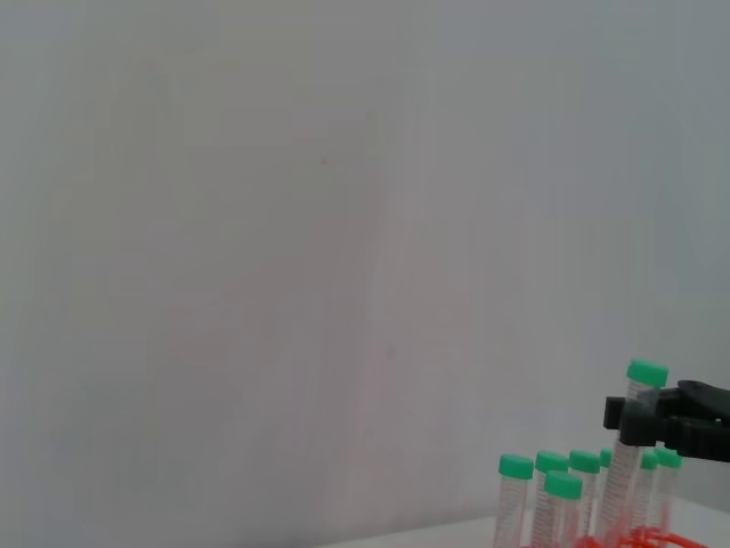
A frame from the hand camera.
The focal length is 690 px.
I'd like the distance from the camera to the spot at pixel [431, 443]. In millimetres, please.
Looks like 674 millimetres.

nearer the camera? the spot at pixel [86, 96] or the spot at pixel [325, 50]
The spot at pixel [86, 96] is nearer.

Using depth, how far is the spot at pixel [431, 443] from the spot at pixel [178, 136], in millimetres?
Around 372 millimetres, point to point.

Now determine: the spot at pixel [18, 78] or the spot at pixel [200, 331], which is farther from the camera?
The spot at pixel [200, 331], it's more distant.

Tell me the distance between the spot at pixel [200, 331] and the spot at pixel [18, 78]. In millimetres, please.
It's about 209 millimetres.

